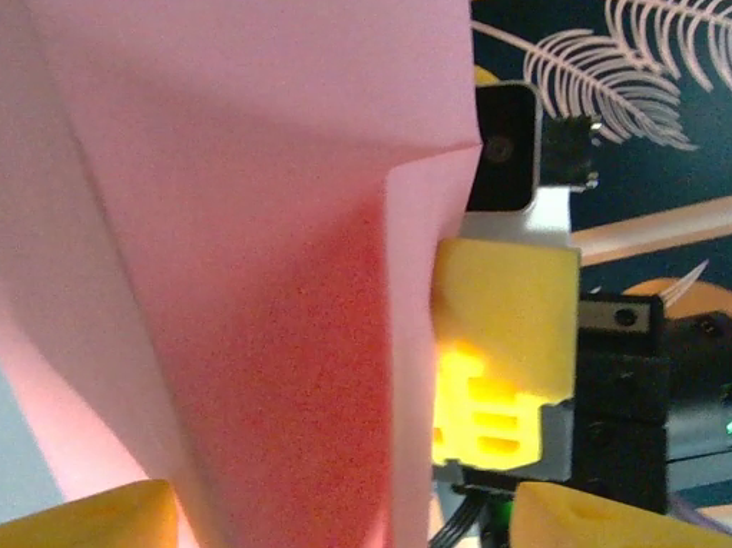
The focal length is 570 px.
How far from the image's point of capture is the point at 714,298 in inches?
25.52

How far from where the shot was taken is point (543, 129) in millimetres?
192

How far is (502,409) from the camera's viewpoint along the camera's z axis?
119 millimetres

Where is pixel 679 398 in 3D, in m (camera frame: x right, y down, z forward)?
(0.122, 0.049, 0.223)

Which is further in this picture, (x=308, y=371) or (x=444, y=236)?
(x=444, y=236)

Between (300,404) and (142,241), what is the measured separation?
0.035m

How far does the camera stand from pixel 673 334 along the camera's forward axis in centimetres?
23.8

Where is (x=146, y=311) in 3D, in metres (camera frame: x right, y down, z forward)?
(-0.032, 0.005, 0.080)

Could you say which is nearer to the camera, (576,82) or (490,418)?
(490,418)

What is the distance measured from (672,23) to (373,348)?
740 millimetres

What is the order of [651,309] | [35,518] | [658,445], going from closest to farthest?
[35,518]
[658,445]
[651,309]

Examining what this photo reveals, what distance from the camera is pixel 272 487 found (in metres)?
0.089

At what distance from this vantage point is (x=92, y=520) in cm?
7.2

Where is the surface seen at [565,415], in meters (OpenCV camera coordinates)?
(0.041, 0.029, 0.117)

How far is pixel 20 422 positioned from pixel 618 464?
0.795ft

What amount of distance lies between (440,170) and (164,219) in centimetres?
5.7

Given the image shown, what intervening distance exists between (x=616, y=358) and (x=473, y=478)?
5.5 centimetres

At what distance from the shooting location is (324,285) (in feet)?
0.301

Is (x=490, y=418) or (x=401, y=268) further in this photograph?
(x=490, y=418)

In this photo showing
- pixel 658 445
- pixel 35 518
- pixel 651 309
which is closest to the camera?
pixel 35 518

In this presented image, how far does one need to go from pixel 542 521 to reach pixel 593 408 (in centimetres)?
9.2

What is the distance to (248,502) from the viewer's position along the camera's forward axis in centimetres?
8.8

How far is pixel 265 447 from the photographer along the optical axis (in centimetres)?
8.8
